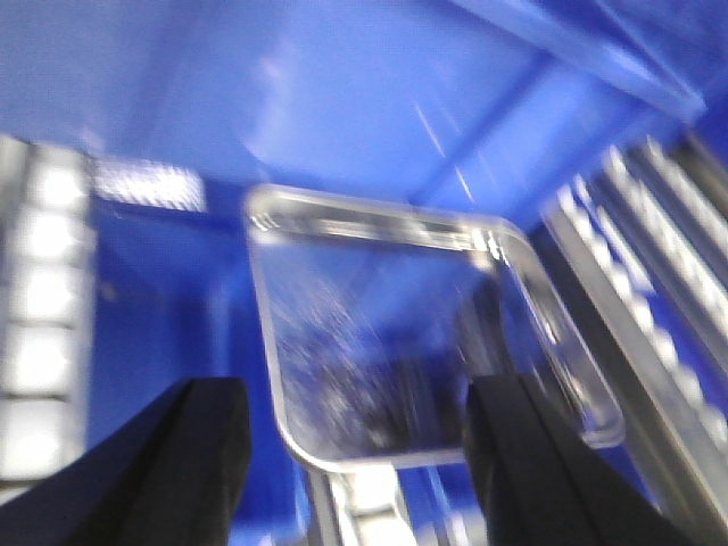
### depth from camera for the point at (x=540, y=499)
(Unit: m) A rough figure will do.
The camera is 0.08 m from the point at (x=540, y=499).

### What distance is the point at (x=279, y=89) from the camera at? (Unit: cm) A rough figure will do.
The camera is 30 cm from the point at (x=279, y=89).

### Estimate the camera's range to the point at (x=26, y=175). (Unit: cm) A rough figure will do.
It's roughly 33 cm from the lens.

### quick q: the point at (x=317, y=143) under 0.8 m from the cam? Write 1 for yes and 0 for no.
1

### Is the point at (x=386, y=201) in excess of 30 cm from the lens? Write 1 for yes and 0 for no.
1

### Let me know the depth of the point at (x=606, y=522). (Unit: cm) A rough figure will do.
Around 7 cm.

